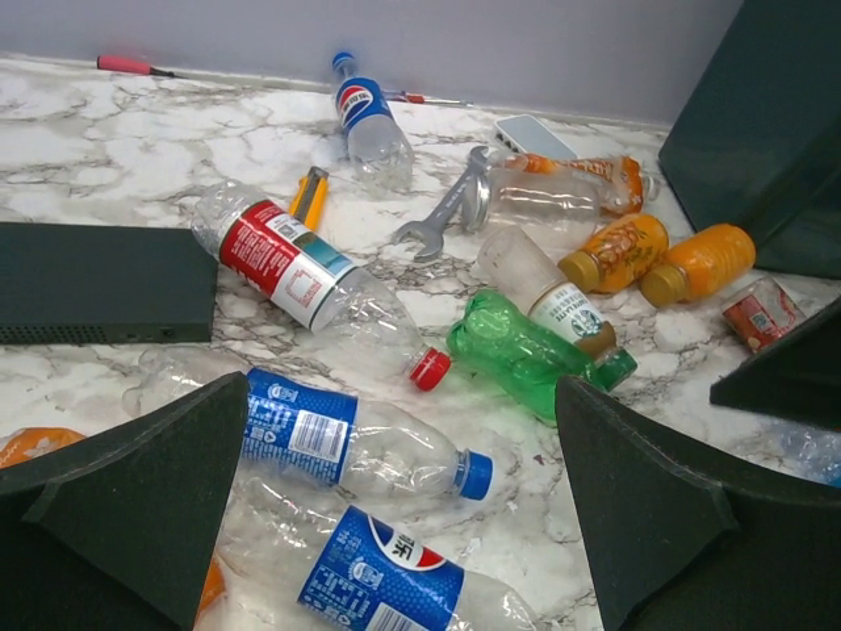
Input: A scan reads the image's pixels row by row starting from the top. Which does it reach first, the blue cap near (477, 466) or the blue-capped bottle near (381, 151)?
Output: The blue-capped bottle
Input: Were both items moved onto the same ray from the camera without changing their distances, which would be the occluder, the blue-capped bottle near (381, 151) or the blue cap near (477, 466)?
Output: The blue cap
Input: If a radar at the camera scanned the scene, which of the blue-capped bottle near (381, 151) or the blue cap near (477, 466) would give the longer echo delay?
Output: The blue-capped bottle
